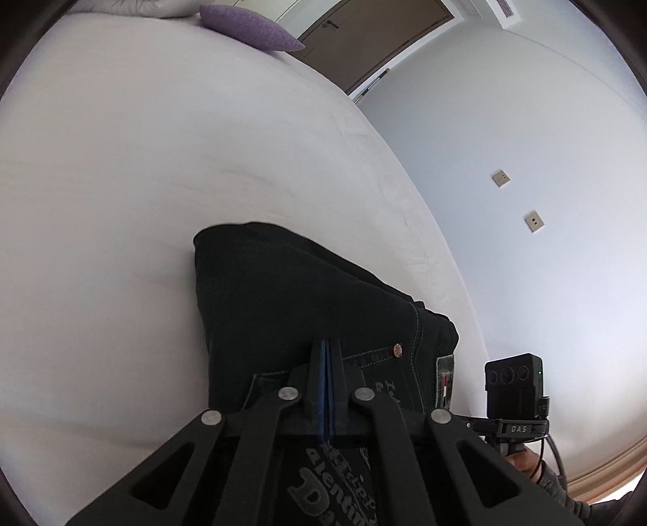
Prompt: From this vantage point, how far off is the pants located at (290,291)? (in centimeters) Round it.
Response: Approximately 13 cm

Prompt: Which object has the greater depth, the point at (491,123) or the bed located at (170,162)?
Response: The point at (491,123)

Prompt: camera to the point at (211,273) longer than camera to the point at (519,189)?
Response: No

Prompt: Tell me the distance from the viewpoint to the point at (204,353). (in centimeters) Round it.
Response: Approximately 13 cm

